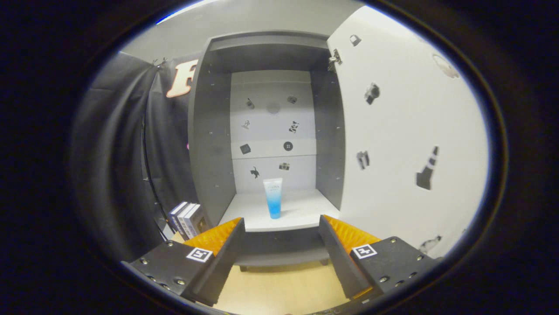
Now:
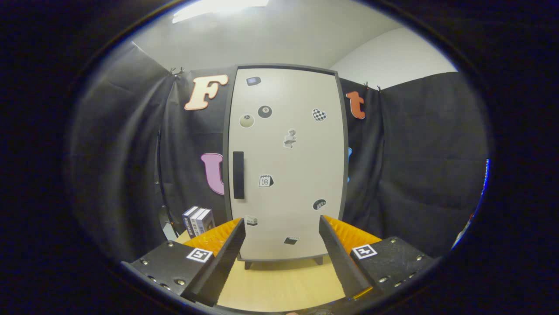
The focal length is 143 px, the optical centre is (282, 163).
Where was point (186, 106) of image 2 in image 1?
[168, 94]
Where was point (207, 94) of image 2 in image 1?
[189, 78]
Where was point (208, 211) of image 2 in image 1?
[197, 206]
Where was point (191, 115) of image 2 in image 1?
[174, 102]
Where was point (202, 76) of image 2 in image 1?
[185, 61]
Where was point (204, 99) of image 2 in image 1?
[187, 84]
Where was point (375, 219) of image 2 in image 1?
hidden
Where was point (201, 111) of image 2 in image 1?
[184, 96]
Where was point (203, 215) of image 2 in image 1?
[192, 212]
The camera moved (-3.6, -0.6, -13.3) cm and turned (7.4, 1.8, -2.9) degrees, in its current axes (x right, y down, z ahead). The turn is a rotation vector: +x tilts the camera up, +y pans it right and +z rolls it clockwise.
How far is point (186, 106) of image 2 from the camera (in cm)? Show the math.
Match in image 1: (168, 94)
Lens distortion: too large to triangulate
Estimated depth ~ 71.8 cm
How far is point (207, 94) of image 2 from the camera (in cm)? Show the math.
Match in image 1: (189, 78)
Lens distortion: too large to triangulate
Estimated depth ~ 74.6 cm
